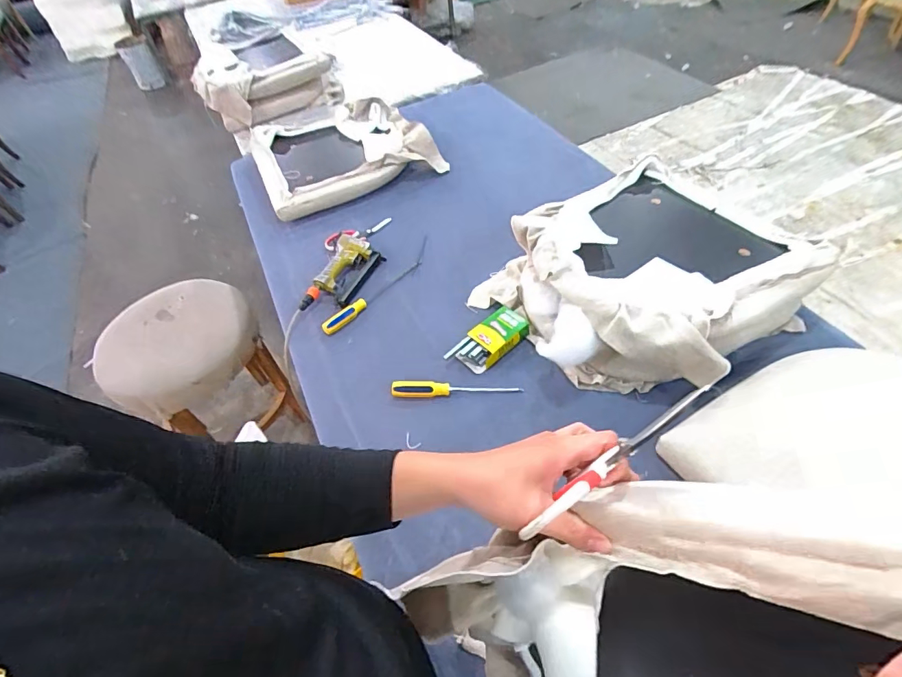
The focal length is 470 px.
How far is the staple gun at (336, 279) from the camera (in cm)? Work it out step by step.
Edges: (360, 235), (302, 311)
Real size across the view ≈ 23.3 cm
Size in the image = sqrt((360 - 302)^2 + (311 - 235)^2) = 96 px
Depth = focal length * real size / size in the image = 470 * 23.3 / 96 = 114.1 cm
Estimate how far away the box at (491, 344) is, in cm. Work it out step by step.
Edges: (462, 363), (520, 314)
Real size across the view ≈ 15.8 cm
Size in the image = sqrt((520 - 462)^2 + (363 - 314)^2) = 76 px
Depth = focal length * real size / size in the image = 470 * 15.8 / 76 = 97.7 cm
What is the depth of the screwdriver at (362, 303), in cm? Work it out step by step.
Edges: (323, 332), (420, 262)
Real size across the view ≈ 27.9 cm
Size in the image = sqrt((420 - 323)^2 + (332 - 262)^2) = 120 px
Depth = focal length * real size / size in the image = 470 * 27.9 / 120 = 109.3 cm
